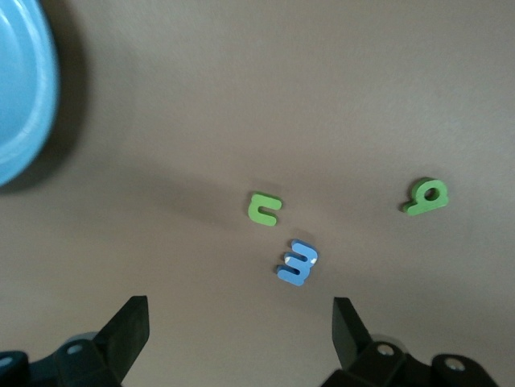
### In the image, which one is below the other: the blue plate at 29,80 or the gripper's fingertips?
the gripper's fingertips

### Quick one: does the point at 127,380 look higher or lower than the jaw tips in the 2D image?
lower

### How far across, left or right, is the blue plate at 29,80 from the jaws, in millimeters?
157 mm to the left

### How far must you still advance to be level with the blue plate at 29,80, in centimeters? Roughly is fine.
7 cm

